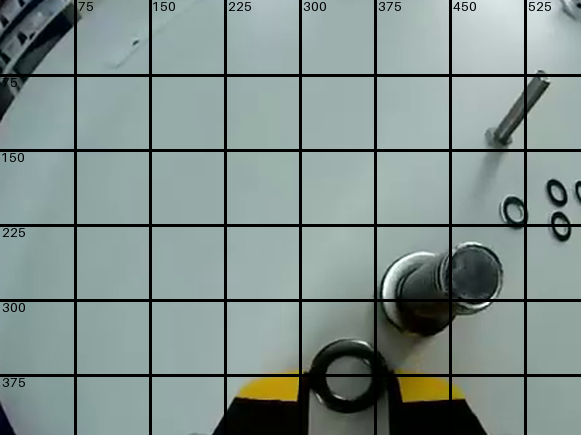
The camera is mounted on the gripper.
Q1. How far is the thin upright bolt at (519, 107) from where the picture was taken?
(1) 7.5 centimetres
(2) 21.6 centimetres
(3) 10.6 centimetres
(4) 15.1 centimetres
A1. (3) 10.6 centimetres

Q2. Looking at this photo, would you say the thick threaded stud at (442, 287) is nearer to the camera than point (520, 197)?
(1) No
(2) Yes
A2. (2) Yes

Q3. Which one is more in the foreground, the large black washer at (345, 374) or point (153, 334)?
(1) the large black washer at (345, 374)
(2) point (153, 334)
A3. (1) the large black washer at (345, 374)

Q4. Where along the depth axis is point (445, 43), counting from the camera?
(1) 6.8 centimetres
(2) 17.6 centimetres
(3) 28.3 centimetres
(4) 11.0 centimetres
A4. (2) 17.6 centimetres

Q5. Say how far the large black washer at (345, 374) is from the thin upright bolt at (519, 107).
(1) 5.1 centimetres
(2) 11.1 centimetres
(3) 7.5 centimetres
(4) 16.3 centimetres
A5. (4) 16.3 centimetres

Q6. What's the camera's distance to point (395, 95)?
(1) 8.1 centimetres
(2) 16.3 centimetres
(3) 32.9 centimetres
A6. (2) 16.3 centimetres

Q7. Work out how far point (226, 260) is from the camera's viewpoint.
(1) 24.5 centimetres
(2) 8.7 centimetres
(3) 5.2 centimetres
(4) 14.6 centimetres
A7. (4) 14.6 centimetres

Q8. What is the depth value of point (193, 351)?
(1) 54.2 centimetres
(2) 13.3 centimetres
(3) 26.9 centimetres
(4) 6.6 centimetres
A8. (2) 13.3 centimetres

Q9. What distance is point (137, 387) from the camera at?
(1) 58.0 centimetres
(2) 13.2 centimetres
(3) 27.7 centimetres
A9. (2) 13.2 centimetres

